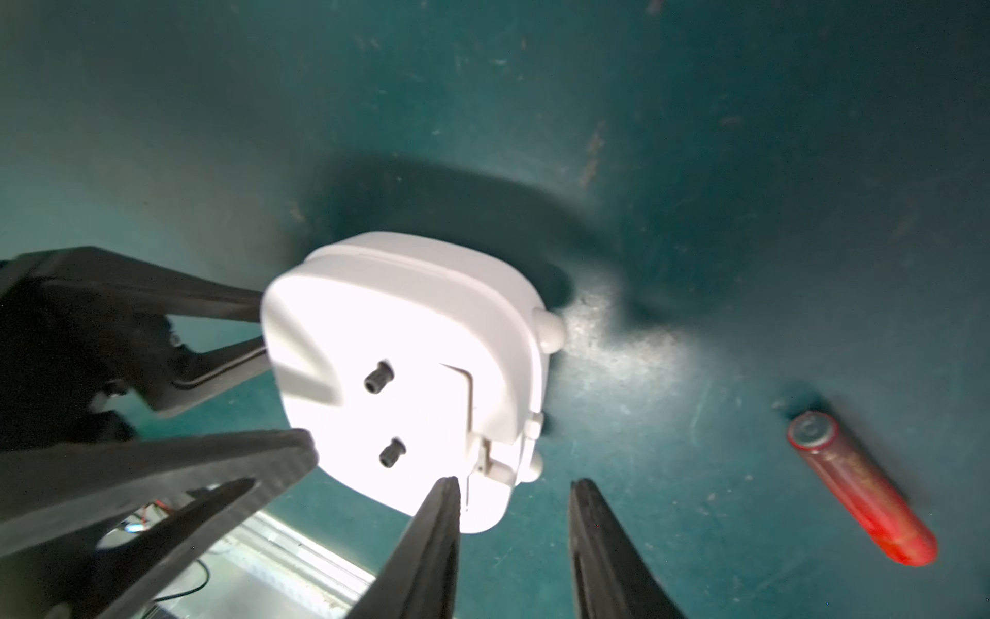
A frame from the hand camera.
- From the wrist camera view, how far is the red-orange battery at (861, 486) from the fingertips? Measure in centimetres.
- 10.1 centimetres
